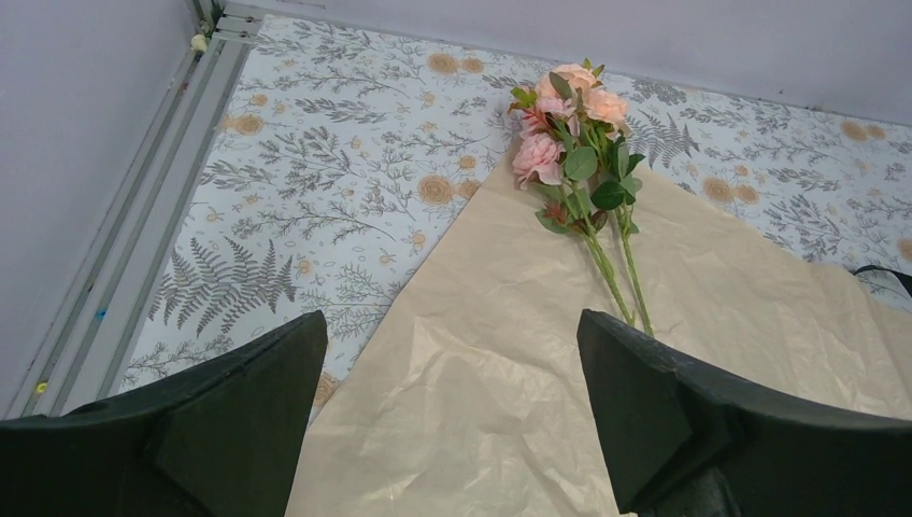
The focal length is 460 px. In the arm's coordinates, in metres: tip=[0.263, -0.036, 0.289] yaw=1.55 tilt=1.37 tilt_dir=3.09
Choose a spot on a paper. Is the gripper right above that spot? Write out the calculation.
Paper: pixel (451, 433)
Spot straight below the gripper: (405, 437)
Error right in the picture ≈ 0.039 m
Error up in the picture ≈ 0.004 m
Picture right, in the arm's axes = (cos(yaw), sin(yaw)) = (cos(1.55), sin(1.55)) = (0.021, 1.000)
Picture up, in the arm's axes = (-sin(yaw), cos(yaw)) = (-1.000, 0.021)
Move = error right × picture right + error up × picture up = 0.039 × (0.021, 1.000) + 0.004 × (-1.000, 0.021) = (-0.003, 0.039) m
New position = tip + move = (0.263, -0.036) + (-0.003, 0.039) = (0.260, 0.003) m
Length of the move = √((-0.003)² + 0.039²) = 0.039 m
Lined up (within 0.02 m)? 0.039 ≥ 0.02, so no
